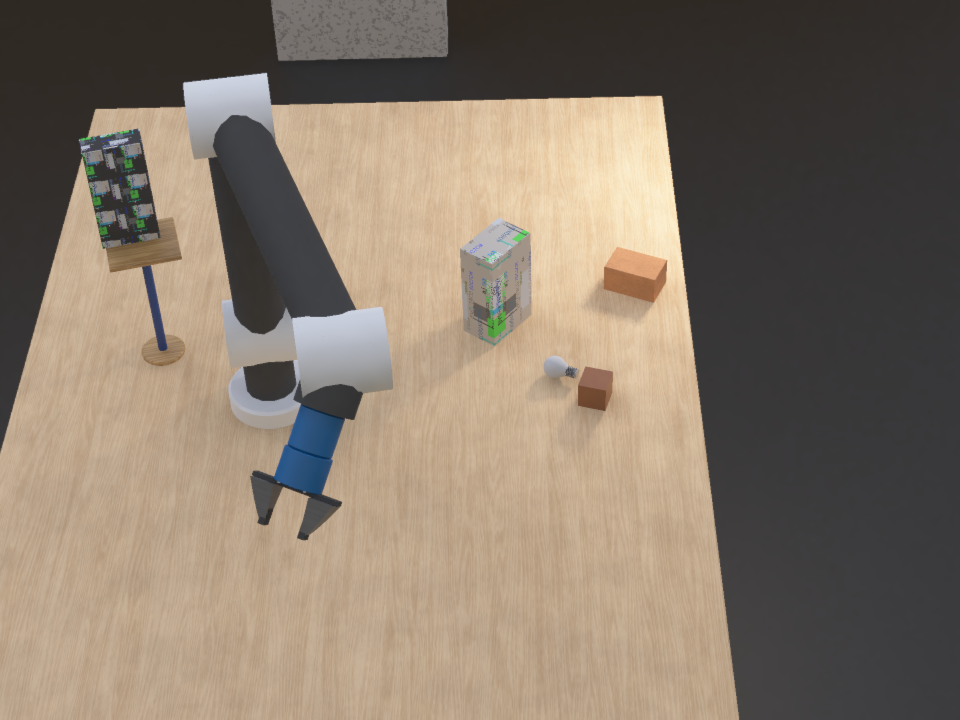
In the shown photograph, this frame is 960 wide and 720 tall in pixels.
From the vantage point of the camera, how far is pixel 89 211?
10.184 ft

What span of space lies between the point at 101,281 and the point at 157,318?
235 millimetres

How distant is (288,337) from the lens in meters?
2.605

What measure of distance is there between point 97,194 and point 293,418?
435mm

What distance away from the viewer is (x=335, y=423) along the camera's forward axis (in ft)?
7.000

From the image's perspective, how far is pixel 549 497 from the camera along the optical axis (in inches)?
101.61

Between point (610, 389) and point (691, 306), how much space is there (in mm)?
1209

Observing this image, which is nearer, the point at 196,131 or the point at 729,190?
the point at 196,131

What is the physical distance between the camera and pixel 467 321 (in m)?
2.828

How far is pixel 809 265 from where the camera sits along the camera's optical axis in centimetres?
397.3

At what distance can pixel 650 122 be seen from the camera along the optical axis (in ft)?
10.651

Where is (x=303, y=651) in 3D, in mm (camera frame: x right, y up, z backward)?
(-234, -386, -2391)

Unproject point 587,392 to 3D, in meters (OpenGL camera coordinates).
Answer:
(0.160, -0.048, -2.692)

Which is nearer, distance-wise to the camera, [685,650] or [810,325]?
[685,650]

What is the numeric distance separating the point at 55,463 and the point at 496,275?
0.712m

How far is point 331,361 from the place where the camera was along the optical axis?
2102 millimetres

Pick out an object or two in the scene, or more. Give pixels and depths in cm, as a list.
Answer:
- block (595, 388): 268.1 cm

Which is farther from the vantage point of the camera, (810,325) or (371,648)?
(810,325)
